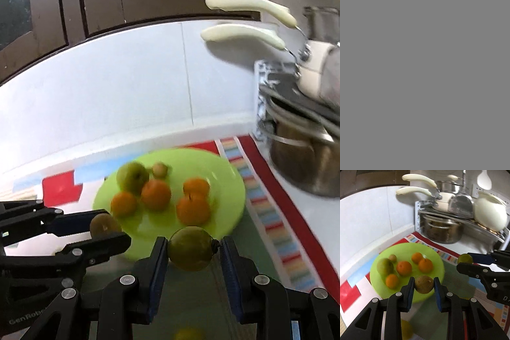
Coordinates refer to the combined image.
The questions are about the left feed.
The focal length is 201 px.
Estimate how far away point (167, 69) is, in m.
0.30
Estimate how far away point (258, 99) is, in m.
0.32
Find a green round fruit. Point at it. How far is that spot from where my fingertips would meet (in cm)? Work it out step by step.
Where the fingertips would meet: at (195, 242), depth ≈ 12.9 cm
Green round fruit: at (190, 249), depth ≈ 10.8 cm
Ahead = object depth - fingertip depth = 10.8 - 12.9 = -2.1 cm
Right of the fingertips ≈ -0.3 cm
Down from the fingertips ≈ -0.2 cm
Total distance = √(ahead² + right² + down²) = √((-2.1)² + (-0.3)² + (-0.2)²) = 2.1 cm
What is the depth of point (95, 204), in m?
0.27
